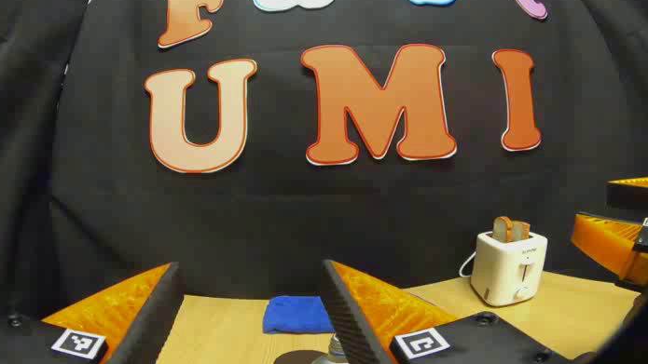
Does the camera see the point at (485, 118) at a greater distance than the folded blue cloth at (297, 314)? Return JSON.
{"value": true}
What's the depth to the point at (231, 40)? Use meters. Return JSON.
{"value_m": 0.696}
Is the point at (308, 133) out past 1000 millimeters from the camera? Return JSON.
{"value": false}
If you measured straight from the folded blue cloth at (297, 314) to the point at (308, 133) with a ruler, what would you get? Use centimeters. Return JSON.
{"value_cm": 44.9}
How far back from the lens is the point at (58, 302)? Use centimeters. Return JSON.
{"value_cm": 54.6}
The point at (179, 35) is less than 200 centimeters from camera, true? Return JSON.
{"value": true}
